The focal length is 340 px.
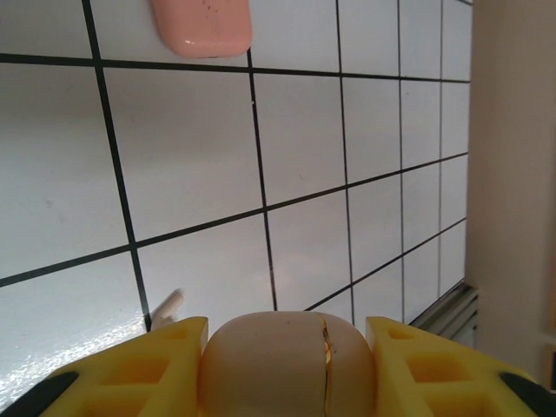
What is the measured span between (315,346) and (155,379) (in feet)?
0.112

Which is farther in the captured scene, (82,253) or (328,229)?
(328,229)

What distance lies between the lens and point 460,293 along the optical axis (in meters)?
0.589

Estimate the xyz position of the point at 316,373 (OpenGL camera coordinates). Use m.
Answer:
(0.008, -0.034, -0.072)

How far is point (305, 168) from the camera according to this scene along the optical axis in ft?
0.936

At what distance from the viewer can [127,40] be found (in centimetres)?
18.5

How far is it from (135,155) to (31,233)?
64 millimetres

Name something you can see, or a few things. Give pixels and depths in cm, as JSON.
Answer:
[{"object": "pink case", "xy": [201, 26], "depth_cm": 19.1}, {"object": "cream charging case", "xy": [287, 360], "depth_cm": 7.3}]

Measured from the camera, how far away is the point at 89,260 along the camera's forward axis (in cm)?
18.5

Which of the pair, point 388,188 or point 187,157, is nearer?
point 187,157

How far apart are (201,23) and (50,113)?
0.303 feet

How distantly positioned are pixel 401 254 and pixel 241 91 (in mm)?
279

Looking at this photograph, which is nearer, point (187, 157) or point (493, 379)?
point (493, 379)

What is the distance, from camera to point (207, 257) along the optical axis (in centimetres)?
23.3

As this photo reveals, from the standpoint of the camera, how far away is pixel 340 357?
0.243 feet

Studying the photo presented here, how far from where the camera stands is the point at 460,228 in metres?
0.521

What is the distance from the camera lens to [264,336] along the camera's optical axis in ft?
0.251

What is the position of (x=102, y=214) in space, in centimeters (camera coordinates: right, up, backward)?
(-9.5, -0.2, -18.7)
